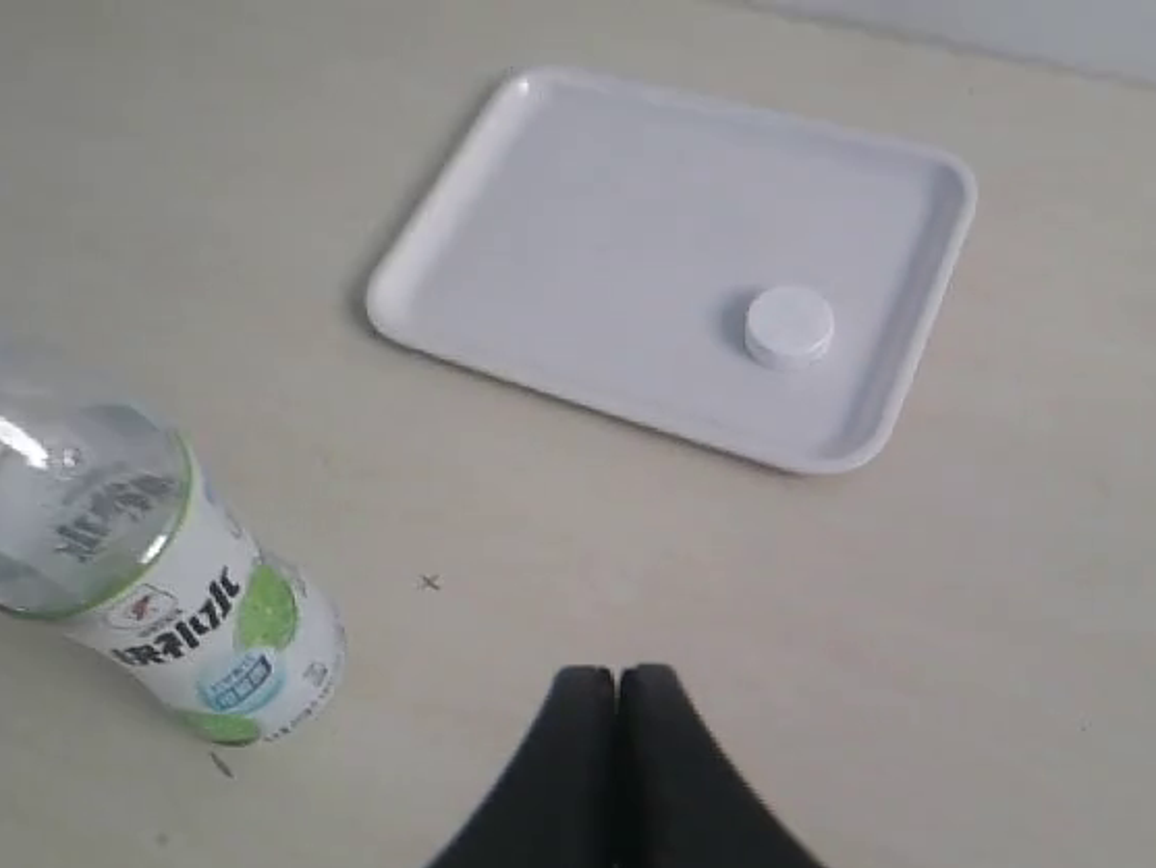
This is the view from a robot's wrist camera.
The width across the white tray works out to 10 in.
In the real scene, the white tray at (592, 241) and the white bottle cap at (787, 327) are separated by 4 in, point to point.
